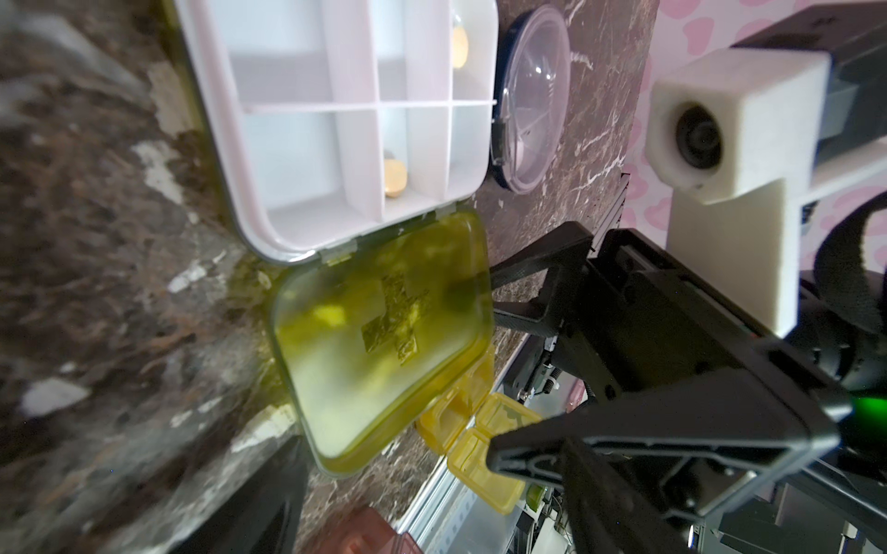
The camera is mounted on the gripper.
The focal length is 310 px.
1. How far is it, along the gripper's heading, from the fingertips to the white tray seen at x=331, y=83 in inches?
1.0
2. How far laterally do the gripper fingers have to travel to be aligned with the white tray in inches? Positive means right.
-1.0
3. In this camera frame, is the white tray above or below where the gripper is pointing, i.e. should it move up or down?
up
